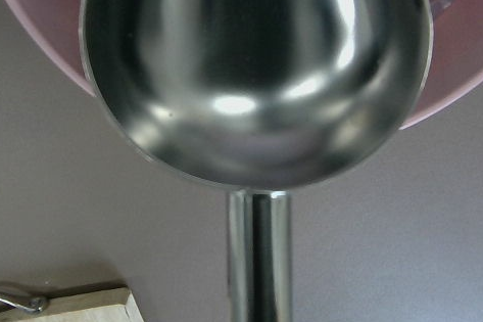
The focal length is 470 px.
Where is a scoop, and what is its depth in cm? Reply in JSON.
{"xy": [254, 27], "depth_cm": 14.9}
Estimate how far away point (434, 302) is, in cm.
33.1
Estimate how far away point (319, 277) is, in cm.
32.6
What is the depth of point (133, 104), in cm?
13.7
